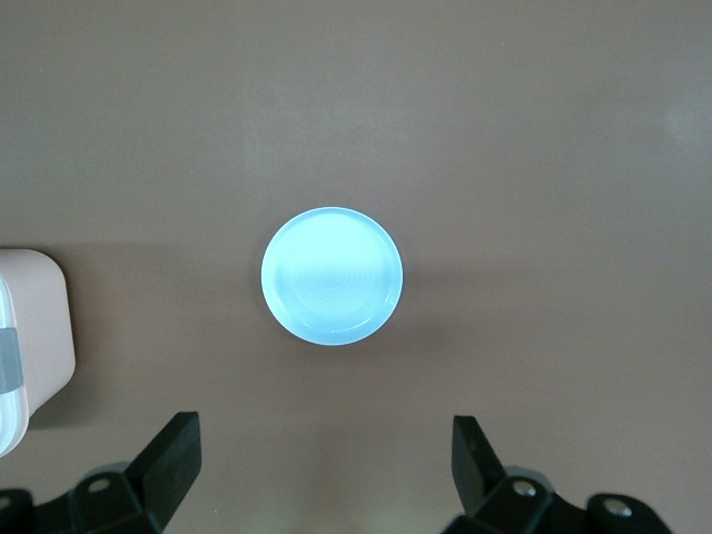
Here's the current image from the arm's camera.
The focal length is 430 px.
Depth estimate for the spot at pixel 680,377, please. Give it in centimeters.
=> 62.4 cm
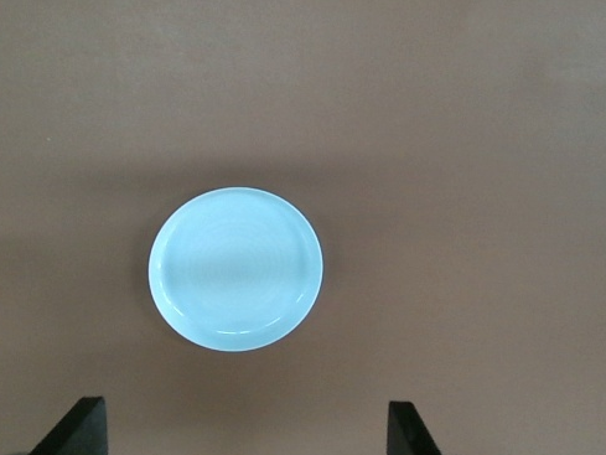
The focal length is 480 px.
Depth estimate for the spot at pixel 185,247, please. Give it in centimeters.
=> 50.4 cm
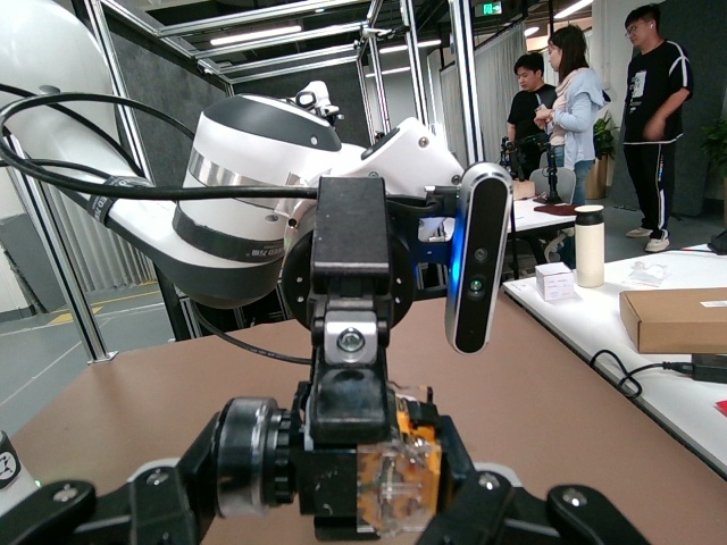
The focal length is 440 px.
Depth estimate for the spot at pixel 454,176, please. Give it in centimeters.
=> 22.4 cm
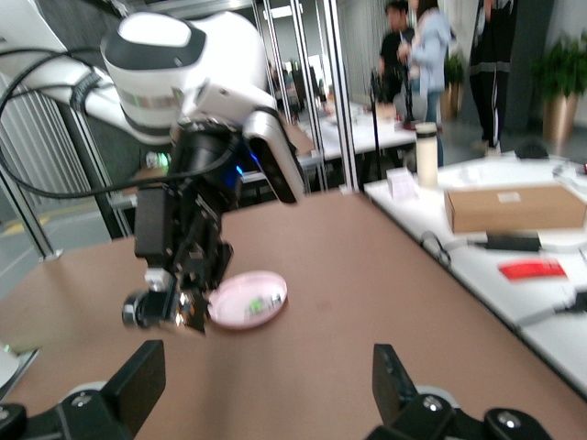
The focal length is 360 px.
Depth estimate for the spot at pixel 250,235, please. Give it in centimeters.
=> 115.7 cm
